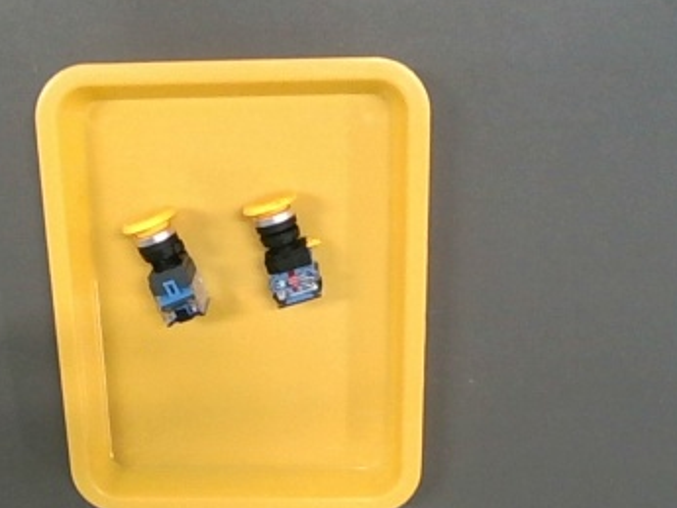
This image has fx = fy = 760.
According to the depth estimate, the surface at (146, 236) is 513 mm from the camera.
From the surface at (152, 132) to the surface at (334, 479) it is 298 mm.
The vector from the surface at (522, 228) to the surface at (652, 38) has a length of 151 mm.
